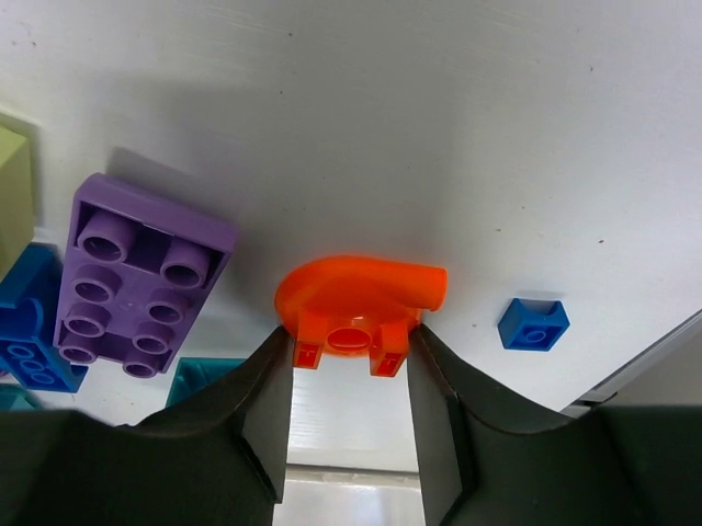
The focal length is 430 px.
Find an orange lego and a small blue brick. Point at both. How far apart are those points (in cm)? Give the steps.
Orange lego: at (344, 306), depth ≈ 12.4 cm
Small blue brick: at (532, 326), depth ≈ 13.4 cm
Gap in the image plane ≈ 5.8 cm
Depth gap = 13.4 − 12.4 = 1.0 cm
Straight-line distance = √(gap in the image plane² + depth gap²) = √(5.8² + 1.0²) = 5.9 cm
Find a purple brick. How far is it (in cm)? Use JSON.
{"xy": [147, 258], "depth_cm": 9.5}
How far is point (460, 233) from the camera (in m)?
0.114
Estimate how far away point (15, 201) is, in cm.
9.1
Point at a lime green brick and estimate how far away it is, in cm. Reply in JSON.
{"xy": [15, 170], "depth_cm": 8.7}
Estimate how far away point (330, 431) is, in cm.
21.4
